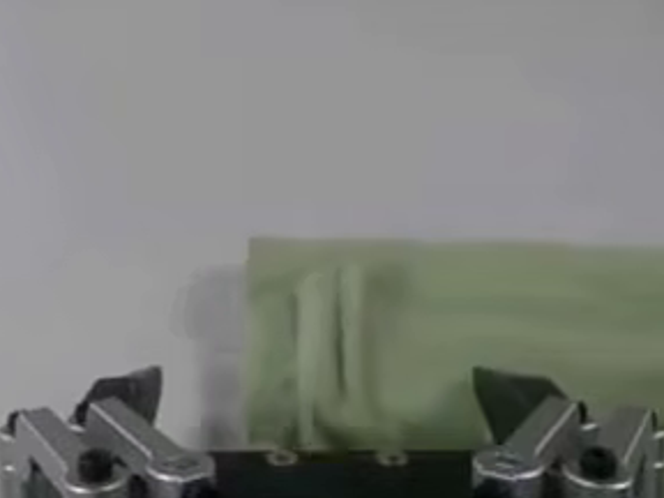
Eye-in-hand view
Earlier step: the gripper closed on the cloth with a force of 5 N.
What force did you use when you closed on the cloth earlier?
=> I used a force of 5 N.
Ranking point (277, 3) and the point at pixel (114, 86) by distance from the camera, which comes out farther?
=> Point (277, 3)
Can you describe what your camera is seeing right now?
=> A piece of green cloth with some raised folds lies against a plain pale grey surface, with the two sides of my open gripper at the bottom of the view.
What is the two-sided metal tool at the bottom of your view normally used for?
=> Gripping and holding objects
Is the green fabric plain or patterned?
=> Plain, with a few creases
Please estimate how far the point at pixel (114, 86) lies from point (56, 303). I need it in inches. Round it. Say it as you would aloud.
=> Six inches
How far does the camera sit from the point at pixel (621, 363)? I need it in inches. Round it. Say it as you would aloud.
=> Eleven inches
